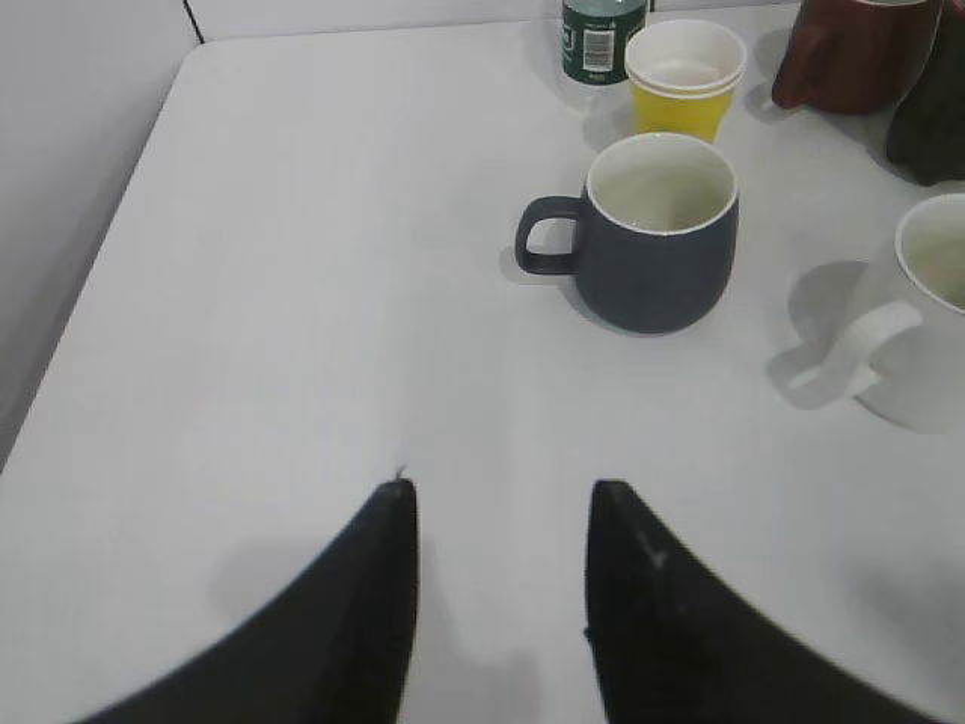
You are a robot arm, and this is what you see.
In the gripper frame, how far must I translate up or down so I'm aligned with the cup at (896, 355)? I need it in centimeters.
Go 5.8cm down.
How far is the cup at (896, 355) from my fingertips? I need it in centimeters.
The fingertips are 30.2cm from the cup at (896, 355).
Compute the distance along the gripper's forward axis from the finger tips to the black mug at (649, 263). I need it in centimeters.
26.4cm or so.
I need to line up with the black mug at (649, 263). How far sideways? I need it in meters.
Just about 0.079m right.
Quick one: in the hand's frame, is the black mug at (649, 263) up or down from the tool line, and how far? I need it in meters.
You'd move 0.023m down.
